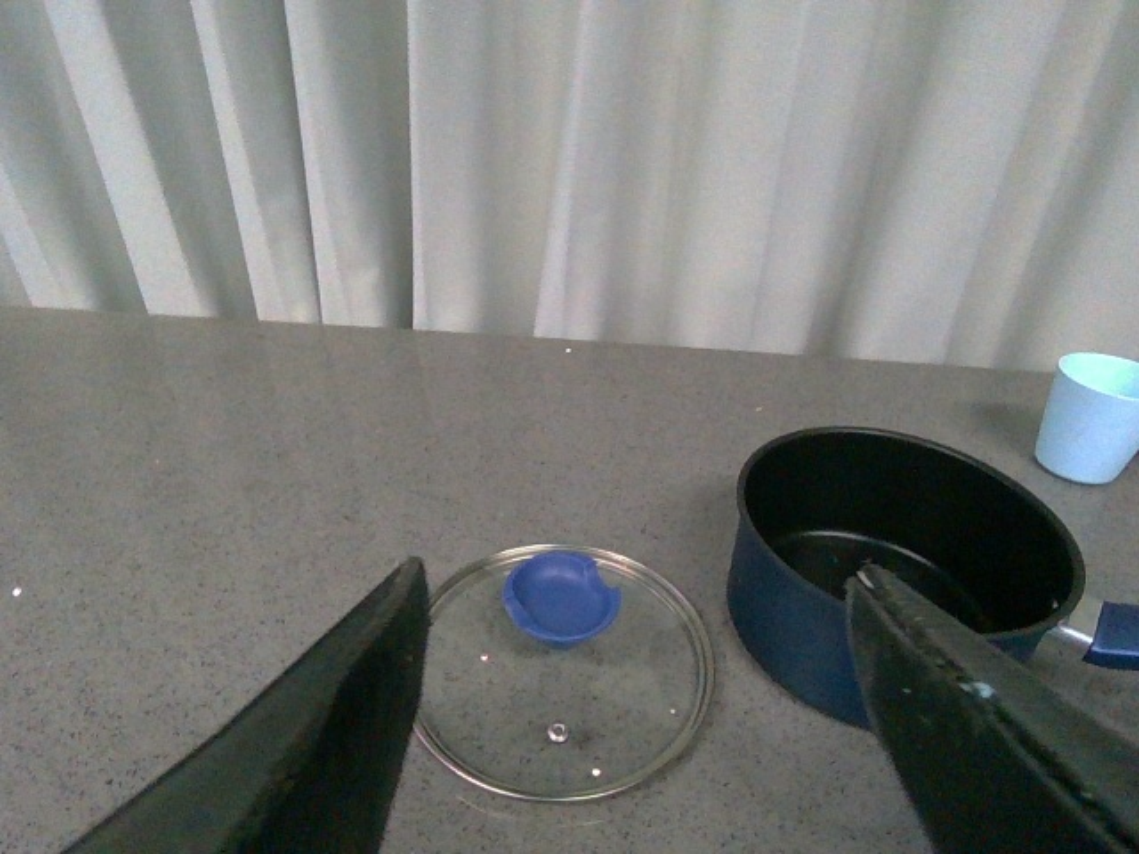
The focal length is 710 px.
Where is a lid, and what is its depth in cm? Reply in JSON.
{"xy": [561, 668], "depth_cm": 38.4}
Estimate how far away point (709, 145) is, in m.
0.625
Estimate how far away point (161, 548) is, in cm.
46.0
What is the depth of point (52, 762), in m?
0.331
